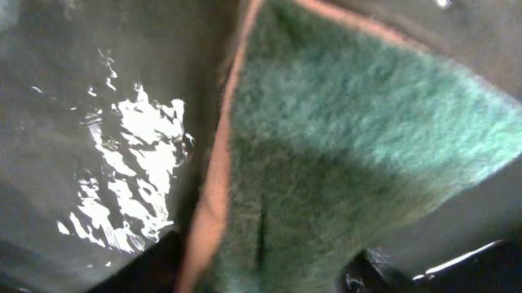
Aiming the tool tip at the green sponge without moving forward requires 3.1 centimeters to the right and 4.4 centimeters up.
